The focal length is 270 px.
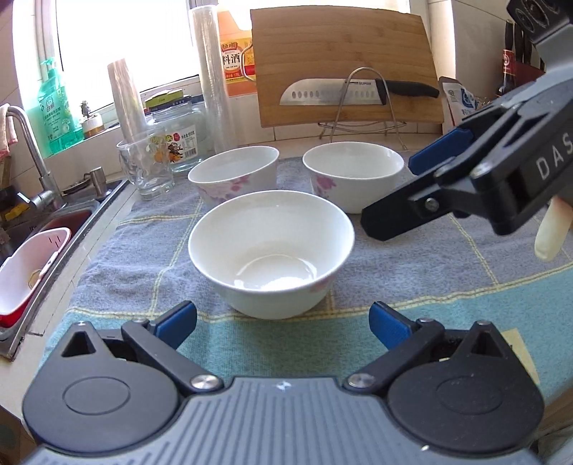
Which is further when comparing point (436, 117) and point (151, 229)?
point (436, 117)

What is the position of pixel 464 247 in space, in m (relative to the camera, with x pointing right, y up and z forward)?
(0.172, -0.008, 0.218)

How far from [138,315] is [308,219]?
0.537 ft

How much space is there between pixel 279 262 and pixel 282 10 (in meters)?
0.460

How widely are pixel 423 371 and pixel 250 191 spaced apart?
0.787 feet

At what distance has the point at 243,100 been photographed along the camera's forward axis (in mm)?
471

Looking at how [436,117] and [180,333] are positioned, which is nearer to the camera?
[180,333]

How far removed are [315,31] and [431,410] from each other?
0.525 meters

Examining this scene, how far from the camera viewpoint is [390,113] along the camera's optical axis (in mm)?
410

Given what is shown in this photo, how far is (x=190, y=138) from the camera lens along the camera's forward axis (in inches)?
16.41

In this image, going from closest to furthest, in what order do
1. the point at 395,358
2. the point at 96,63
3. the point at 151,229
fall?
the point at 395,358, the point at 151,229, the point at 96,63

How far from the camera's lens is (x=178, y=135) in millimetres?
401

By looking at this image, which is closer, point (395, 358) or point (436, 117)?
point (395, 358)

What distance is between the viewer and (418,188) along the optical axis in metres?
0.089

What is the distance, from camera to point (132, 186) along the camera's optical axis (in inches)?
16.93

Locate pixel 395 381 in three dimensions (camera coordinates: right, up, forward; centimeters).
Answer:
(2.8, -3.6, 5.7)

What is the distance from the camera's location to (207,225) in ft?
0.645

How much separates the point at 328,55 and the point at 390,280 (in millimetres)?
400

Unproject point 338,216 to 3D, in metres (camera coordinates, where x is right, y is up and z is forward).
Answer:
(0.038, 0.016, 0.190)

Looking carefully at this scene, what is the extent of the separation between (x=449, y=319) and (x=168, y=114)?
0.472 m

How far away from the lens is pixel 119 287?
0.718ft

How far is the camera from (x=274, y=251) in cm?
22.4

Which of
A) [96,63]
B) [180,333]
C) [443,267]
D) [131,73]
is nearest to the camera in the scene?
[180,333]
